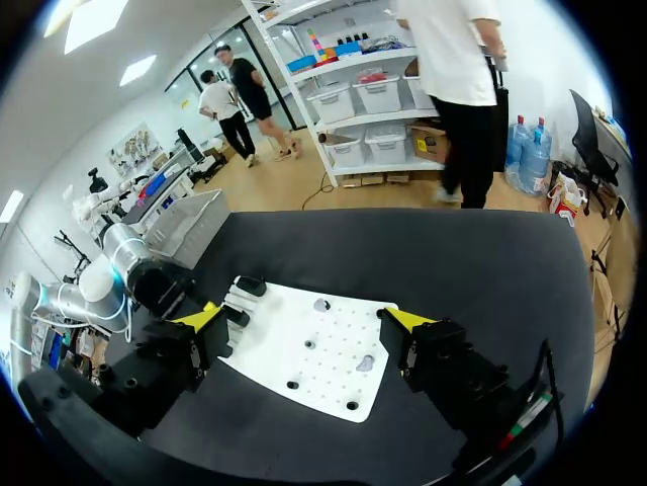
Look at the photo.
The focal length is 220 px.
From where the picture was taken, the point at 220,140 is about 379 centimetres away.
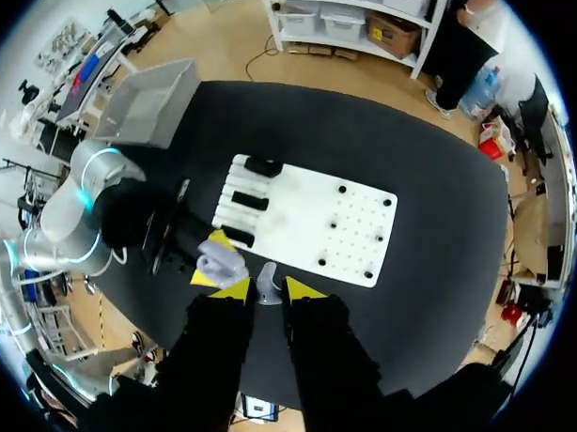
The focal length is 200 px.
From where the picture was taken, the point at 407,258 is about 29 centimetres away.
